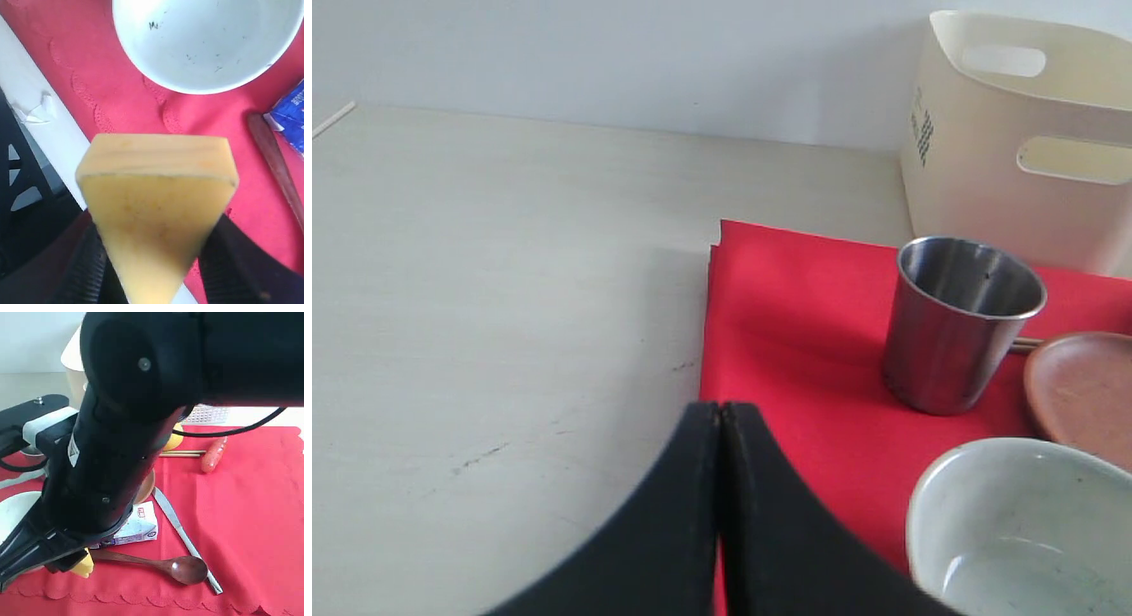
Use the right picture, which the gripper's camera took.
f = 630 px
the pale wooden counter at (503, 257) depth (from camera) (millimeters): 469
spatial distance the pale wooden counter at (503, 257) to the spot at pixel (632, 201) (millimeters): 131
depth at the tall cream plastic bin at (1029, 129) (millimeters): 419
